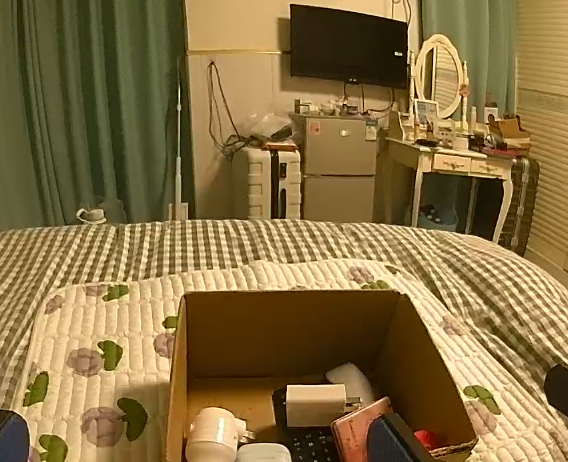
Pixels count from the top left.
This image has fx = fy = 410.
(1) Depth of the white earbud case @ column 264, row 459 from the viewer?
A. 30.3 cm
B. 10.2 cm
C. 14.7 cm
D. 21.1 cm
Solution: A
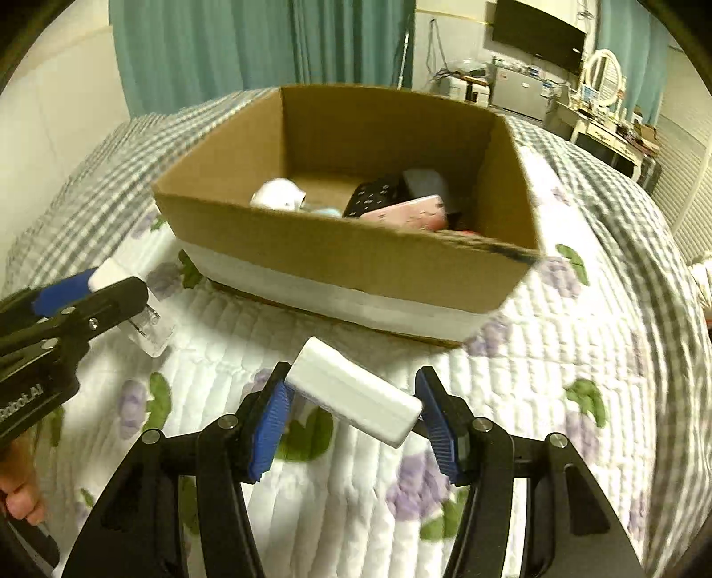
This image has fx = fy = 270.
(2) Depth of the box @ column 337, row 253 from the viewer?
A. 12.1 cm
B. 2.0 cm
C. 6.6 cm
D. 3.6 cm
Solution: A
